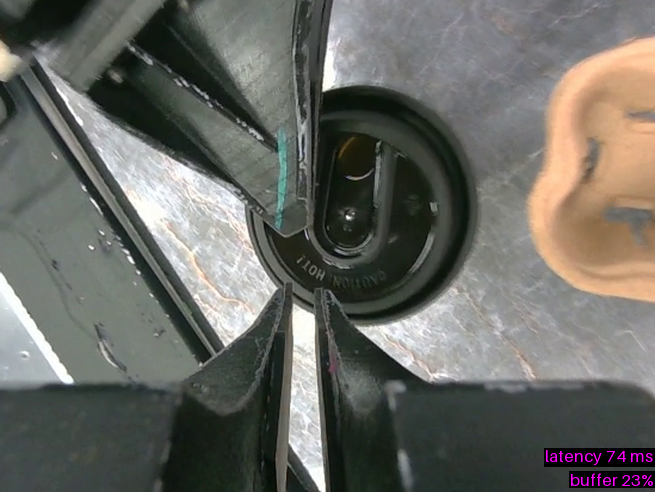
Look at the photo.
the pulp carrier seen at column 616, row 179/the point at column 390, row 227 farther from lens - the pulp carrier seen at column 616, row 179
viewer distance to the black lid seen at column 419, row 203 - 156 millimeters
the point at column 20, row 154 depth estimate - 327 millimeters
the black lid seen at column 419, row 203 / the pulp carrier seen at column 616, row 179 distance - 133 millimeters
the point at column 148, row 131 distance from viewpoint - 129 millimeters
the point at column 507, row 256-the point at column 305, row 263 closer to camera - the point at column 305, row 263
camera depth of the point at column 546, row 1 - 221 millimeters
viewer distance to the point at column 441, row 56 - 239 millimeters
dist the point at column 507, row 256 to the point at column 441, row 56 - 111 millimeters
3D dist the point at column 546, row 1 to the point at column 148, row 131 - 198 millimeters
